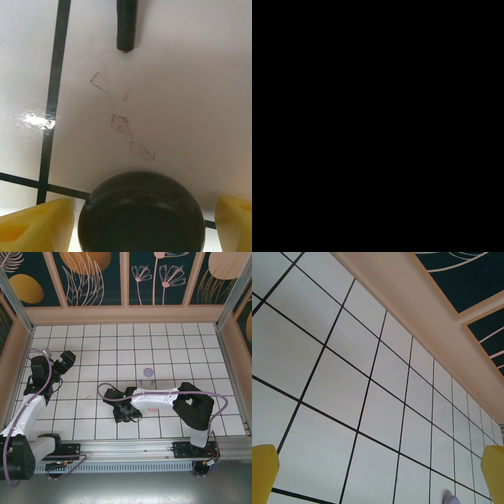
What's the depth to the black case at column 142, row 218, in centimetres? Just the number.
Answer: 7.8
What is the depth value of the surface at column 188, row 98, in centimetres? Just the number.
Answer: 7.8
Between the surface at column 75, row 75 and the black case at column 142, row 218, what's the distance, in centimetres? Just the number.
Answer: 5.6
What is the true 3D distance from the surface at column 53, row 100 to the surface at column 188, row 98, in centimetres? Just the number.
Answer: 4.9
Depth estimate for the surface at column 75, row 75, please. (in centimetres) Just the number.
Answer: 7.9
